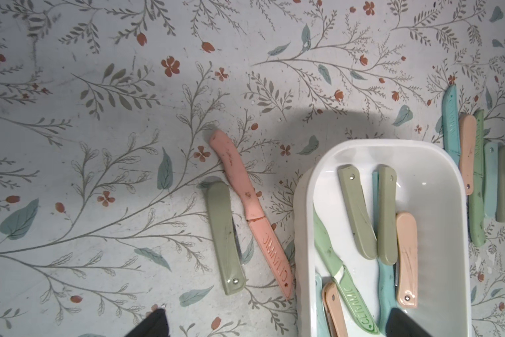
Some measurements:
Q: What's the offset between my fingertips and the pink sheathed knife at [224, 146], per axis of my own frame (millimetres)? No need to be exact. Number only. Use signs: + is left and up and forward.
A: (+47, +30, +139)
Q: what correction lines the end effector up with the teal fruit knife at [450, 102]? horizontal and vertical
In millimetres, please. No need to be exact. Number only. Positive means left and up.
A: (-226, +55)
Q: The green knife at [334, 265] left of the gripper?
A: No.
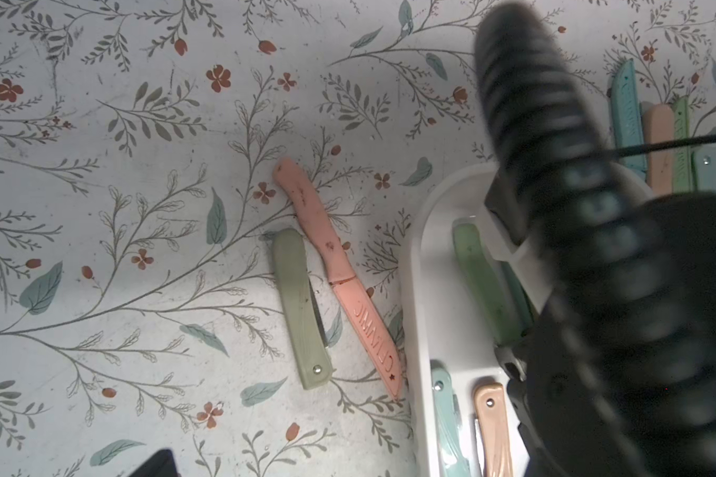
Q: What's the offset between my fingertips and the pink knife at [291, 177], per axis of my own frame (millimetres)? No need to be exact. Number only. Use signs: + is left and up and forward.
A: (+38, +30, +173)
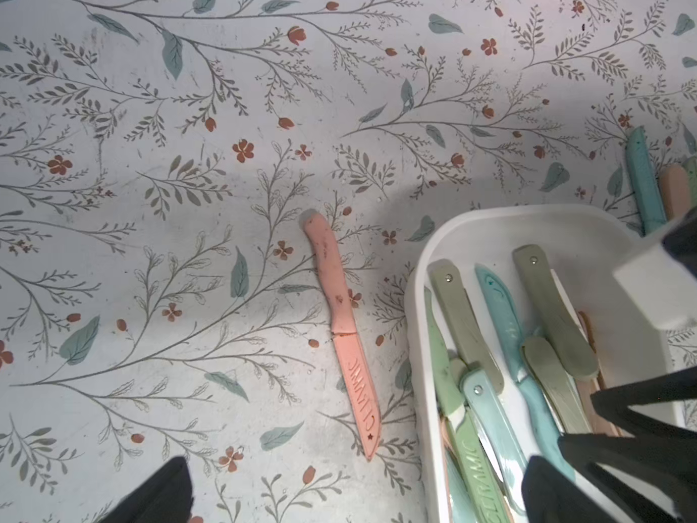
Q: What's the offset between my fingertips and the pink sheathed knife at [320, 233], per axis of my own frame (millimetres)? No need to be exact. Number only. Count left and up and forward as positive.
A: (+25, +3, +175)
